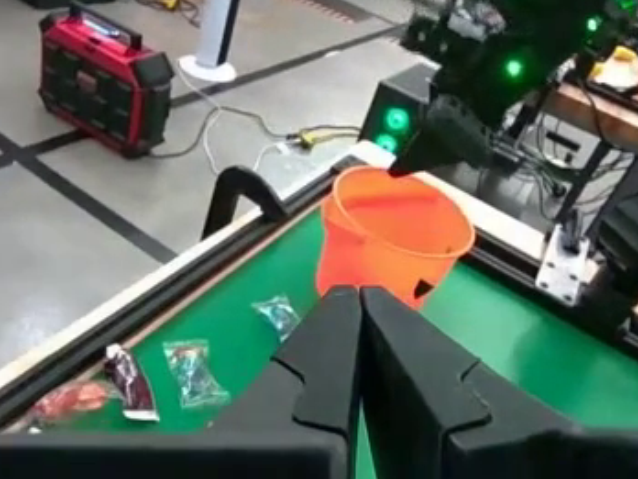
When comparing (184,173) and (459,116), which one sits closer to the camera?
(459,116)

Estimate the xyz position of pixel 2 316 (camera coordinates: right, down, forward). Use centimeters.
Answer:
(-81.1, 19.7, 151.2)

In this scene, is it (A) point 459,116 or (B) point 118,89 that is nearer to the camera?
(A) point 459,116

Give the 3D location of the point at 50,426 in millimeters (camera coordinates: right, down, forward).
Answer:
(-188, 130, 416)

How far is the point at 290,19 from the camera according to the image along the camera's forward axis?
4.115 m

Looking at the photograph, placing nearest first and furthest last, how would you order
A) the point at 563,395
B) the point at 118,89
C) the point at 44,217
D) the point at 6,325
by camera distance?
the point at 563,395 → the point at 6,325 → the point at 44,217 → the point at 118,89

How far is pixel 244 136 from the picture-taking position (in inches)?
103.85

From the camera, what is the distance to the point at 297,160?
102.25 inches

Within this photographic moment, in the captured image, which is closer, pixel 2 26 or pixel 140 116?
pixel 140 116

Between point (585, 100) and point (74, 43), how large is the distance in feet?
5.581

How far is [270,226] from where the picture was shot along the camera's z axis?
0.677 meters

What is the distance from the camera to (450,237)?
61.6 centimetres

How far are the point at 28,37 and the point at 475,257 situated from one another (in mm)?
2788

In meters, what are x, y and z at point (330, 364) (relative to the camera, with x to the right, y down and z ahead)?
(0.001, 0.015, 0.074)

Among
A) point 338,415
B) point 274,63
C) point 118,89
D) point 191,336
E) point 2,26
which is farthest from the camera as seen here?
point 274,63

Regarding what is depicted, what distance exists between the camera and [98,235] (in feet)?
6.090

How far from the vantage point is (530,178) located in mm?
2814

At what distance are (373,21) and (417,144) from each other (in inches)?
176.46

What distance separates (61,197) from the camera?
76.81 inches

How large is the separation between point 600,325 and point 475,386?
2.313ft

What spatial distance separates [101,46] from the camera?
204.0cm

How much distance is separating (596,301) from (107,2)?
344.4 cm

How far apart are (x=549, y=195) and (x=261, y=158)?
1.343m
